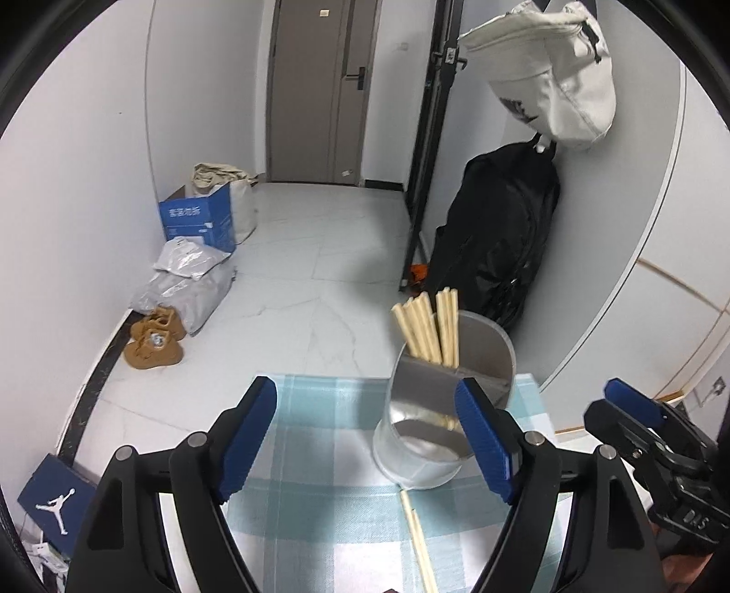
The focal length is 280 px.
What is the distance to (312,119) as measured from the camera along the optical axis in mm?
1906

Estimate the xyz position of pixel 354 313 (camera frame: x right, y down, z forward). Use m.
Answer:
(-0.039, 0.007, 1.115)

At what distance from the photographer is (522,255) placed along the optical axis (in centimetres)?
40.0

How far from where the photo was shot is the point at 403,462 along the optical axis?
0.239 m

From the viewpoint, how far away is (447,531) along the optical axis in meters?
0.236

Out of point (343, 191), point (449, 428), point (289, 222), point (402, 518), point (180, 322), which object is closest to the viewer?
point (449, 428)

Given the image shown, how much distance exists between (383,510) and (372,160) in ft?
8.013

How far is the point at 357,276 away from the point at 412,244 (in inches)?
12.82

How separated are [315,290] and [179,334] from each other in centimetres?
59.4

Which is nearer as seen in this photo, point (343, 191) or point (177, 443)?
point (177, 443)

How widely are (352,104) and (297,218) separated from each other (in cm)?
111.9

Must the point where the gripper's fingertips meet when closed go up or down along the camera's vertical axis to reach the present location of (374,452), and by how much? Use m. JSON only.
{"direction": "down", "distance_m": 0.128}

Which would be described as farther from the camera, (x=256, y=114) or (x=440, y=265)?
(x=256, y=114)

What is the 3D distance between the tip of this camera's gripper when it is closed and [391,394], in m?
0.119

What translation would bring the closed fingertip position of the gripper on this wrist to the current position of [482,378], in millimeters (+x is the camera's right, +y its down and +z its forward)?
(105, 25, 100)

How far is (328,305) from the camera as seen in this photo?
113.0 centimetres

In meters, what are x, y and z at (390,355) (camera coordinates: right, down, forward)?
(0.090, 0.153, 0.976)

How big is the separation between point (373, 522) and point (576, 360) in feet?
1.359

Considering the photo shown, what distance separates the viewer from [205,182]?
115.7 centimetres

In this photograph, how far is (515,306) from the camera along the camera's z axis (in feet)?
1.602

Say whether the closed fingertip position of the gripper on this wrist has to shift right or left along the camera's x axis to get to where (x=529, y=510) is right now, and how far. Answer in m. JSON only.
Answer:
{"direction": "right", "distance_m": 0.039}

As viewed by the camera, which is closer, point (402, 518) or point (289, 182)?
point (402, 518)

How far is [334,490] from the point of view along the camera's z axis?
269 mm

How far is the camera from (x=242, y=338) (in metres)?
0.948

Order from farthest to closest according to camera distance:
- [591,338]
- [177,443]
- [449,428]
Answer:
1. [177,443]
2. [591,338]
3. [449,428]

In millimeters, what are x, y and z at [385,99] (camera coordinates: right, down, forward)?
(170, -1695, 1777)

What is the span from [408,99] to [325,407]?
234.5 cm
